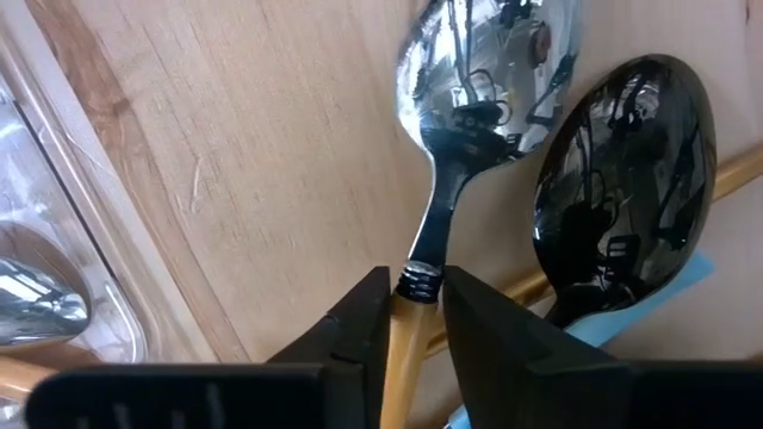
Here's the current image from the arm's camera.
viewer distance to the handle located at (22,374) ... 13.6 centimeters.
the spoon located at (624,196) overall length ... 6.7 centimeters.
